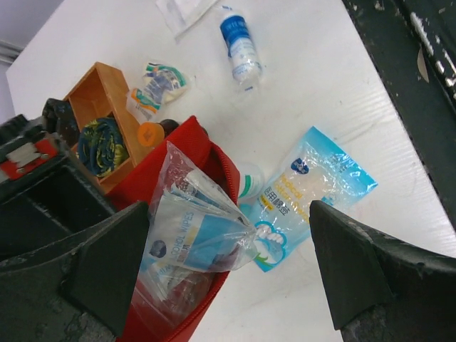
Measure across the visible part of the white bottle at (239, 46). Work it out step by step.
Real span ≈ 3.1 cm
Endpoints: (228, 50), (253, 43)
Span in pixels = √((253 - 228)² + (50 - 43)²) = 26 px
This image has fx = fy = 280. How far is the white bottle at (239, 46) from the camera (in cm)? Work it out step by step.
Distance = focal length · real span / span in pixels = 280 · 3.1 / 26 = 33.4 cm
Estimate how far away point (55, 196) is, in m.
0.14
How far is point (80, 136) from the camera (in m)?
0.42
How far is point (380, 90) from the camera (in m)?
0.29
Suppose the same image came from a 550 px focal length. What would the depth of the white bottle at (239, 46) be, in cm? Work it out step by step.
Distance = focal length · real span / span in pixels = 550 · 3.1 / 26 = 65.6 cm
